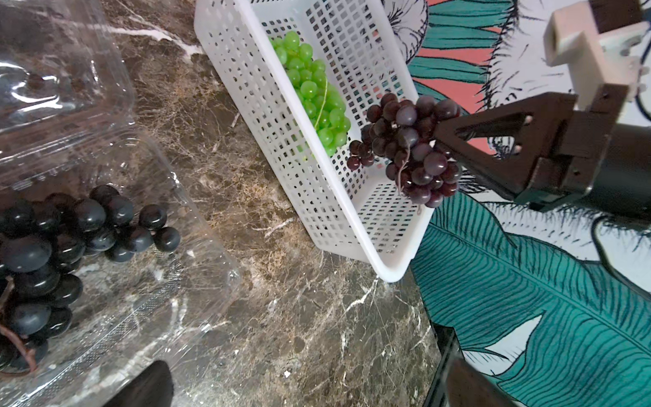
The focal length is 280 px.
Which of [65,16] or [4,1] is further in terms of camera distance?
[65,16]

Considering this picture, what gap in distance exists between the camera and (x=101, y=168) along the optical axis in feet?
0.68

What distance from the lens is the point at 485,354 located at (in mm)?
586

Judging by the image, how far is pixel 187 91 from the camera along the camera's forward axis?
276 millimetres

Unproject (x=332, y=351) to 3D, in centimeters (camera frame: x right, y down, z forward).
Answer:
(0.7, 17.2, 34.6)

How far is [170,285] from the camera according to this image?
22.5cm

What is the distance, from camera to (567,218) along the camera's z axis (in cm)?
44.7

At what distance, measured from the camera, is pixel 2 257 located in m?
0.13

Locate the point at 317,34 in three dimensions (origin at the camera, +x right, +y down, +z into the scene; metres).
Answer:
(-0.014, -0.238, 0.434)

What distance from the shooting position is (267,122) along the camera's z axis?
10.98 inches

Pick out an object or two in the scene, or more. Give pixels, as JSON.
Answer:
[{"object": "open clear container", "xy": [155, 300]}]

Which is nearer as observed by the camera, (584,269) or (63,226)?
(63,226)

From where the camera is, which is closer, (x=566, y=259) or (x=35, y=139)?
(x=35, y=139)

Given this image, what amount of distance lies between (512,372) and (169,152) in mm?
693

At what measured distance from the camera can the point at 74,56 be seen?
0.686 ft

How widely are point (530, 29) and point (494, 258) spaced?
333 mm

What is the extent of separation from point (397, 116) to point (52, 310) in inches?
10.82

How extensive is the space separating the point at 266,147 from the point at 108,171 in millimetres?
147
